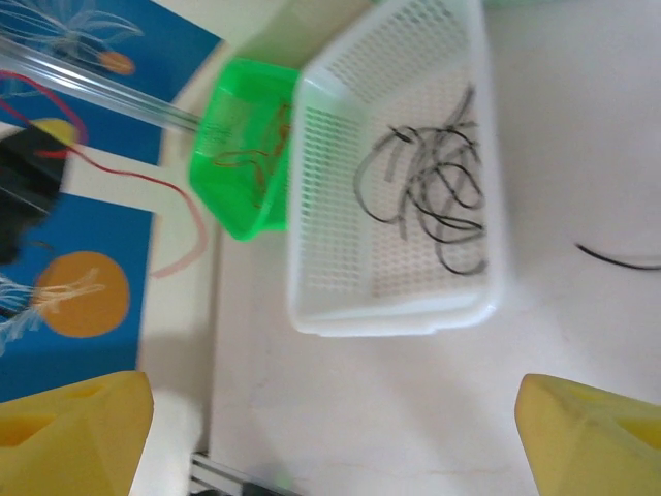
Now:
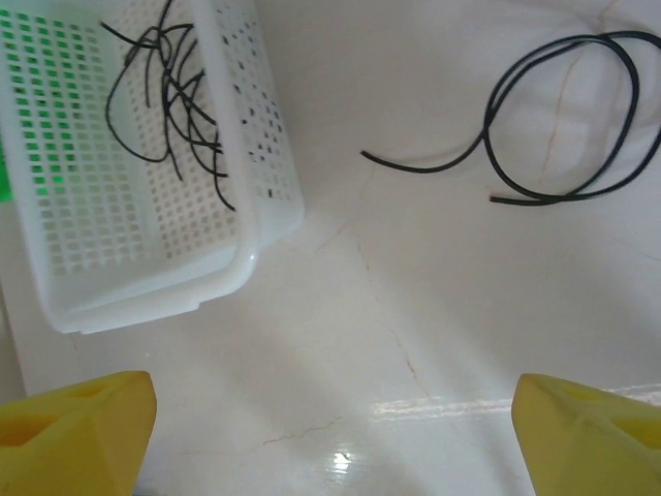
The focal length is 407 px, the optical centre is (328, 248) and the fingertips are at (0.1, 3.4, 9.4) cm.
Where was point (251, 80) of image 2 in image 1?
[500, 176]
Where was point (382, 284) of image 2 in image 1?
[579, 356]
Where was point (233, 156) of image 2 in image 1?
[495, 226]
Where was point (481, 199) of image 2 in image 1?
out of view
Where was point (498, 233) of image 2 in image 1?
out of view
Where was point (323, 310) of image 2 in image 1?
[515, 366]
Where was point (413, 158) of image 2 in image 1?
[627, 256]
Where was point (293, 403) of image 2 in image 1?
[466, 443]
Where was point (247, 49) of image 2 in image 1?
[498, 154]
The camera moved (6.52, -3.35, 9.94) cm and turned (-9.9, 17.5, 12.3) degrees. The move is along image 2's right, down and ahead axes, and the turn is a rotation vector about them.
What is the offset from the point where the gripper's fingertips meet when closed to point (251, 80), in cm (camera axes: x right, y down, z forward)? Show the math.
Match in image 1: (500, 176)
Lens distortion: small
With the camera's turn undone = (500, 176) rotated by (9.9, -17.5, -12.3) degrees = (346, 87)
Disparity in x = 346 - 251 = 95 px
Pixels from centre = 346 - 328 = 18 px
Depth = (focal length * move right - pixels from centre * move ahead) / disparity = (407 * 6.52 - 18 * 9.94) / 95 = (2653.64 - 178.92) / 95 = 2474.72 / 95 = 26.0 cm
Right of the camera = (x - centre x) * depth / focal length = (251 - 328) * 26.0 / 407 = -4.9 cm
Down from the camera = (y - centre y) * depth / focal length = (80 - 248) * 26.0 / 407 = -10.7 cm
Offset = (right, down, depth) - fingertips = (-4.9, -10.7, 26.0) - (0.1, 3.4, 9.4) = (-5.0, -14.1, 16.6) cm
Between the fingers? no
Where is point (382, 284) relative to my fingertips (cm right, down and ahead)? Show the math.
Match in image 1: (579, 356)
Lens distortion: small
With the camera's turn undone = (579, 356) rotated by (9.9, -17.5, -12.3) degrees = (436, 239)
Disparity in x = 436 - 382 = 54 px
Pixels from centre = 436 - 328 = 108 px
Depth = (focal length * move right - pixels from centre * move ahead) / disparity = (407 * 6.52 - 108 * 9.94) / 54 = (2653.64 - 1073.52) / 54 = 1580.12 / 54 = 29.3 cm
Right of the camera = (x - centre x) * depth / focal length = (382 - 328) * 29.3 / 407 = 3.9 cm
Down from the camera = (y - centre y) * depth / focal length = (284 - 248) * 29.3 / 407 = 2.6 cm
Offset = (right, down, depth) - fingertips = (3.9, 2.6, 29.3) - (0.1, 3.4, 9.4) = (3.8, -0.8, 19.9) cm
Between the fingers? no
